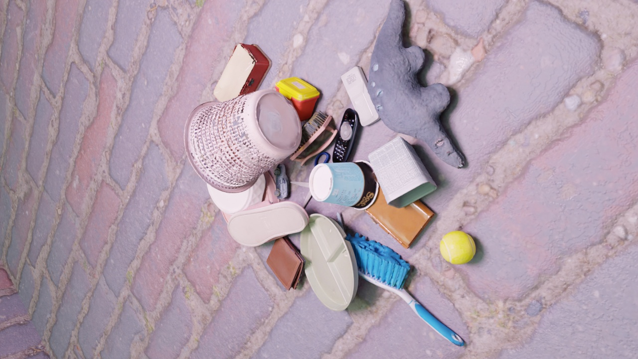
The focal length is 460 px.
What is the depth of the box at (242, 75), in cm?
116.9
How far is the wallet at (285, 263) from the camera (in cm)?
118.2
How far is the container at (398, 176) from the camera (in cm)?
90.3
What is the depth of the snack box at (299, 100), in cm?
106.7
